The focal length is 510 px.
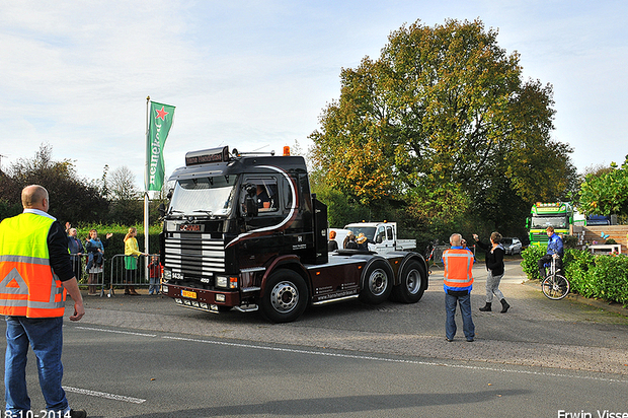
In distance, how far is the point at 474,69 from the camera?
96.6ft

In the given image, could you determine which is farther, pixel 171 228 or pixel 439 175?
pixel 439 175

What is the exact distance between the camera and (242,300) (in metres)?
9.40

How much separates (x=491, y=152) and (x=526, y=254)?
54.8 feet

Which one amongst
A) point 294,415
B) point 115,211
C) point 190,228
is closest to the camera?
point 294,415

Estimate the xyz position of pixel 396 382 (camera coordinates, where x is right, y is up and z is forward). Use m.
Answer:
(0.96, -2.02, 5.90)

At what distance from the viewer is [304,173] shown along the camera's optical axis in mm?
10500

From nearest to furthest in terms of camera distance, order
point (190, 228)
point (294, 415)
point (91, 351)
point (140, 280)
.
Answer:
point (294, 415) → point (91, 351) → point (190, 228) → point (140, 280)

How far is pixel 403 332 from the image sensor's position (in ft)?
30.2

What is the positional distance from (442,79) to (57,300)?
28611 millimetres

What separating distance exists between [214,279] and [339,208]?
62.6 ft

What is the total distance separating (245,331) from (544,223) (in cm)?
2673

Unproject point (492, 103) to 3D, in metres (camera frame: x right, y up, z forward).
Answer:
(10.49, 6.15, 29.74)

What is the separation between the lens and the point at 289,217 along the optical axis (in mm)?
10095

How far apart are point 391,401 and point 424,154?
27667mm

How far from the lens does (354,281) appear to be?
1116 centimetres

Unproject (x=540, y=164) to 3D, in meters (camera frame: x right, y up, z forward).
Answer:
(14.40, 2.80, 32.25)

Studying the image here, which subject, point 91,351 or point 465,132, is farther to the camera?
point 465,132

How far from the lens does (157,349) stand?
7515 millimetres

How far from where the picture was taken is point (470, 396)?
5.43m

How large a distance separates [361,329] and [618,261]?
6.55 metres

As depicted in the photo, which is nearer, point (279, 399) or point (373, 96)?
point (279, 399)

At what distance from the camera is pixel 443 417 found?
15.6 feet
